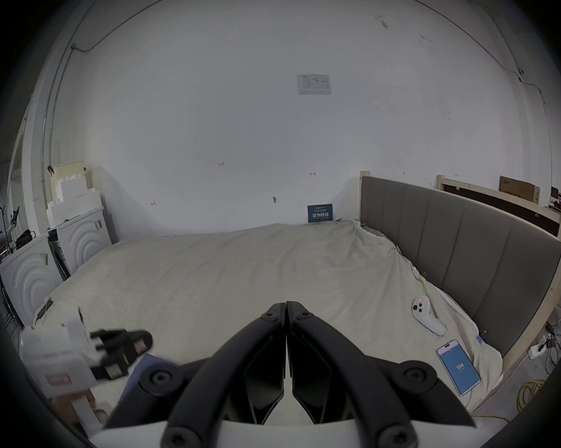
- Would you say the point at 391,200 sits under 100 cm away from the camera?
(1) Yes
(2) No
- (1) Yes
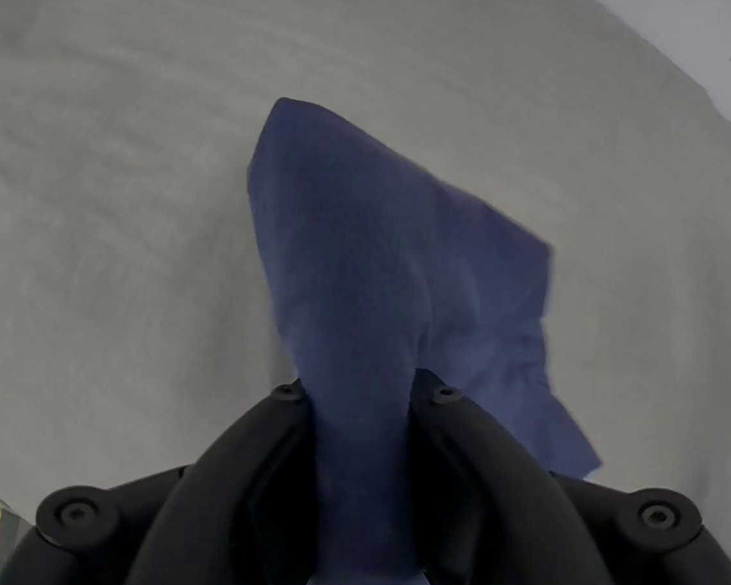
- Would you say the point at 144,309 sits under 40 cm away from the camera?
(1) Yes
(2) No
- (1) Yes
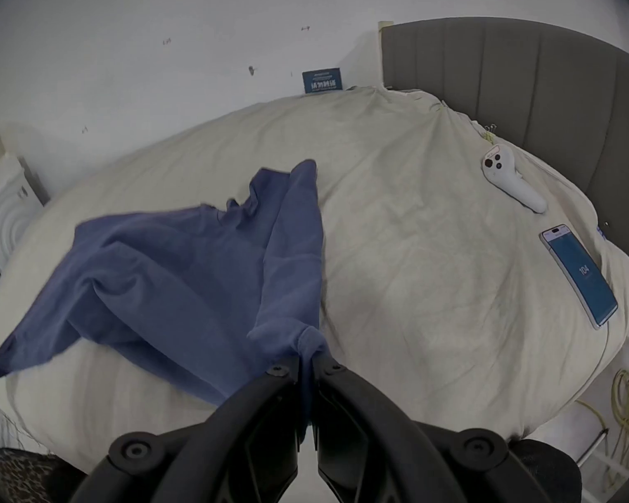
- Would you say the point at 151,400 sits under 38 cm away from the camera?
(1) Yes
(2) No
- (1) Yes
